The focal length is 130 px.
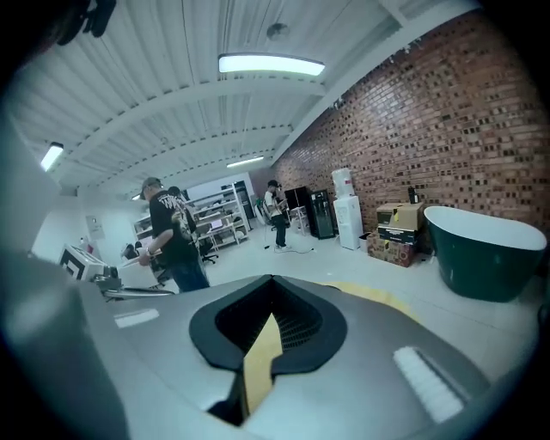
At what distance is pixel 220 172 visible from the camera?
164.81 inches

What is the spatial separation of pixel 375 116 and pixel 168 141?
3.633 meters

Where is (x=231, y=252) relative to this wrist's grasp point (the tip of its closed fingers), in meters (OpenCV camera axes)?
(-1.270, 0.970, 3.493)

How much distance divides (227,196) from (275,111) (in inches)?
119.92

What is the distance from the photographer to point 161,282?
97.44 inches

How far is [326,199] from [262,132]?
234.6cm

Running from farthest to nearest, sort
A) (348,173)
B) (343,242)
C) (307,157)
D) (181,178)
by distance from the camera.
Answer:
(181,178) → (307,157) → (343,242) → (348,173)

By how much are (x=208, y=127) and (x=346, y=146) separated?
2663 mm

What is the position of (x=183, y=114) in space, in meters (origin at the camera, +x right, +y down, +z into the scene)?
(-1.530, -1.707, 1.543)

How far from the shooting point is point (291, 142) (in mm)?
3252

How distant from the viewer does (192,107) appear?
149.1cm

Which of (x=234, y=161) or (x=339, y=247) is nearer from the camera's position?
(x=339, y=247)

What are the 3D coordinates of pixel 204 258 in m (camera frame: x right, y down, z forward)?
(-2.009, 1.173, 3.342)

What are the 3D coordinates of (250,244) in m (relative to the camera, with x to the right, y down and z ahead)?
(-0.751, 0.824, 3.816)

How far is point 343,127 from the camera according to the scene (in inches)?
68.27

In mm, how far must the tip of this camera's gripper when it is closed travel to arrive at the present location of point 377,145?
2132

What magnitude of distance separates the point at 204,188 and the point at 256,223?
7.942 feet

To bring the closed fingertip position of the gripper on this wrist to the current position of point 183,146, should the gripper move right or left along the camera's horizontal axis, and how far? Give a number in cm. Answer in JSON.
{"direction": "left", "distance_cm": 212.2}

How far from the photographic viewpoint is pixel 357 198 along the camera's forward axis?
181.5 cm

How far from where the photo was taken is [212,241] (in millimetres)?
3943

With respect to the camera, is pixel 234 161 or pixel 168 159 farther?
pixel 234 161

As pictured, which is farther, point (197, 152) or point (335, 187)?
point (197, 152)

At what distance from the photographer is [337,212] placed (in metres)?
2.021

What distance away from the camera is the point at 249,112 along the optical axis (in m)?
2.016

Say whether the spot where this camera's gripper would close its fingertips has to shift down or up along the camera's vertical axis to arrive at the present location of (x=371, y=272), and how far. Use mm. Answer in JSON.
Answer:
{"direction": "down", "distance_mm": 637}

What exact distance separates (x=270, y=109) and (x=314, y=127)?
0.981m

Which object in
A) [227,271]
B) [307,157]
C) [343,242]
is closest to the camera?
[343,242]
